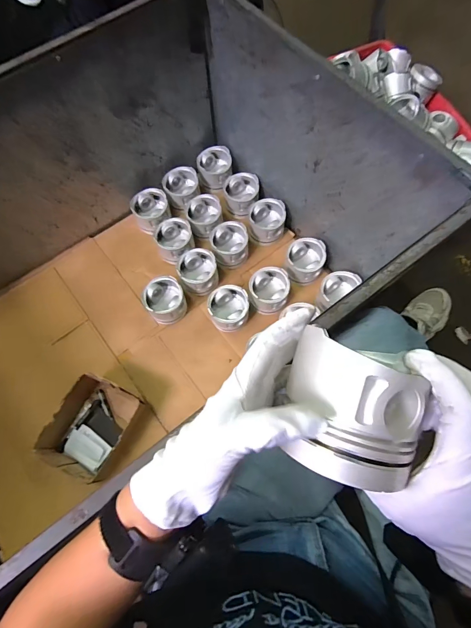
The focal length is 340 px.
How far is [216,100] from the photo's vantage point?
0.913 metres

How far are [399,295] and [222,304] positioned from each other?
59.2 cm

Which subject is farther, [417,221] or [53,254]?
[53,254]

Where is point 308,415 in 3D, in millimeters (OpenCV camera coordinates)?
(45, 62, 208)

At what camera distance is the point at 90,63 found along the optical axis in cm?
68.2

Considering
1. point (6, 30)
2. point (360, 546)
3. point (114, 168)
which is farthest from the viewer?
point (6, 30)

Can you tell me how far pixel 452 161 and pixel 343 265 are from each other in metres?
0.396

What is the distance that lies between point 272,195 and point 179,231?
284 mm

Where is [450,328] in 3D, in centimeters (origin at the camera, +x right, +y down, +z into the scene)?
(69.3, 4.9, 109.2)

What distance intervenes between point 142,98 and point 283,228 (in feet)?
1.538

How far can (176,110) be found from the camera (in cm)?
88.1

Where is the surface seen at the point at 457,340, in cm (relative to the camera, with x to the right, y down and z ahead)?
(70.4, 8.4, 107.0)

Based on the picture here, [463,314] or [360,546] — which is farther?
[463,314]

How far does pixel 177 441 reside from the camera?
0.775 ft

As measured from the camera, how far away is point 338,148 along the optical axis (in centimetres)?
65.1

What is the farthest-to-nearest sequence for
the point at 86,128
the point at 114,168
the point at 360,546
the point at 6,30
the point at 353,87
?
the point at 6,30, the point at 114,168, the point at 86,128, the point at 353,87, the point at 360,546

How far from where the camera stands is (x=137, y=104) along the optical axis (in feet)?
2.674

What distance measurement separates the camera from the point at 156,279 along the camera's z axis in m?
0.874

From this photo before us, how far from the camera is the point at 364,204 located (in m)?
0.688

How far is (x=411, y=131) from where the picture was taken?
51.8 centimetres

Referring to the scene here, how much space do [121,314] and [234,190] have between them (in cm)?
48.3

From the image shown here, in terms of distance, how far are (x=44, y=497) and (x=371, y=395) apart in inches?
33.94

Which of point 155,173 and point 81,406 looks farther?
point 155,173
